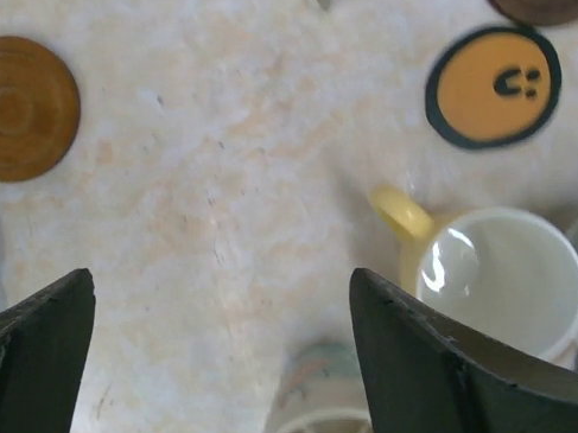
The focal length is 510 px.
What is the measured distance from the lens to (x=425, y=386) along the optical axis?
0.095 m

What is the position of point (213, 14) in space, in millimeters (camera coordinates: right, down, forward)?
(-55, -146, 364)

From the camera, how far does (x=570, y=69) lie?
1.180ft

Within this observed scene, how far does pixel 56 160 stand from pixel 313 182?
191mm

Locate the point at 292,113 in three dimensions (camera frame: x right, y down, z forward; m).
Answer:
(0.002, -0.073, 0.366)

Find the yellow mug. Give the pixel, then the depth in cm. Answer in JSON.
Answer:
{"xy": [503, 279], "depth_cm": 33.7}

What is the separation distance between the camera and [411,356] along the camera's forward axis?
102mm

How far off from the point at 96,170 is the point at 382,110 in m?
0.212

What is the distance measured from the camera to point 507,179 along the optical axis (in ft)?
1.194

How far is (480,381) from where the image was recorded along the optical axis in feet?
0.252

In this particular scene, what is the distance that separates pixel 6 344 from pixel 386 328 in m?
0.077

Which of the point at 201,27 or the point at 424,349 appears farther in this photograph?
the point at 201,27

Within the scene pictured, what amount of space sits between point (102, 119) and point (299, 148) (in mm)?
148

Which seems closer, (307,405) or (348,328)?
(307,405)

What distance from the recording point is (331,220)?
1.209 feet

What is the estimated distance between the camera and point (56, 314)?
10.9 centimetres

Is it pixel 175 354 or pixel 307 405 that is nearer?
pixel 307 405

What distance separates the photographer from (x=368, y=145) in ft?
1.199
